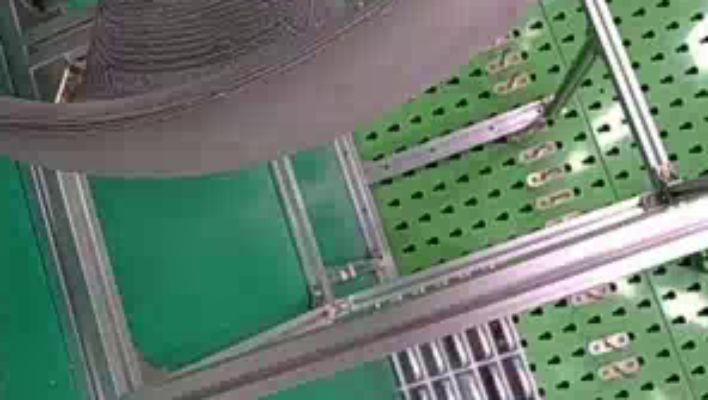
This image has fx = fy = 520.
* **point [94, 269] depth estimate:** 27.0 centimeters
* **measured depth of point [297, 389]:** 49.7 centimeters
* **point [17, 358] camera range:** 23.4 centimeters
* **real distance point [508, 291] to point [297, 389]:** 33.6 centimeters
